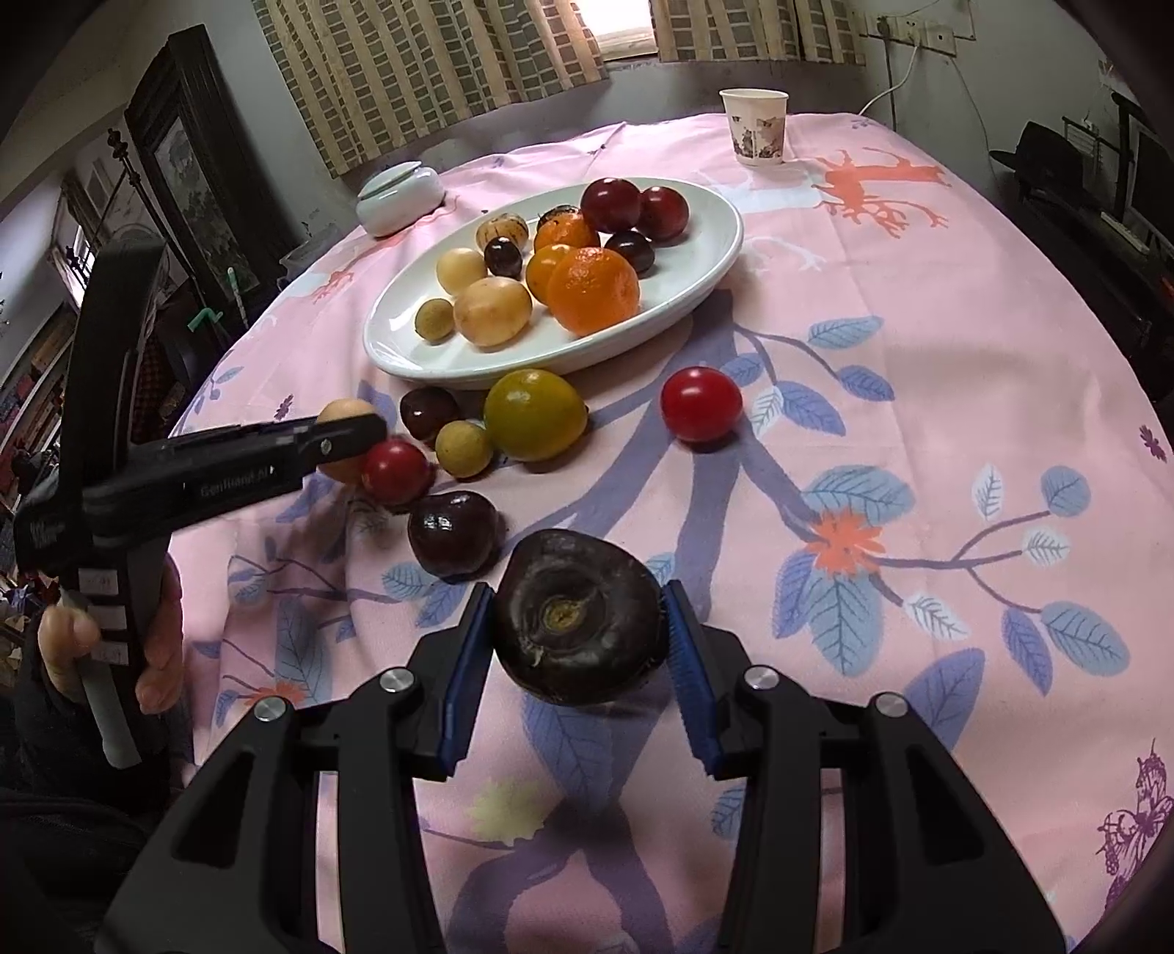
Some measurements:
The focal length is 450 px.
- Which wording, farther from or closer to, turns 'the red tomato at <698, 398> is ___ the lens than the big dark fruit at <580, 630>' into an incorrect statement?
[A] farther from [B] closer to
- B
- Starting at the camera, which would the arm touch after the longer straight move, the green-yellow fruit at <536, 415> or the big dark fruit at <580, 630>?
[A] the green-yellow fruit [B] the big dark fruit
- A
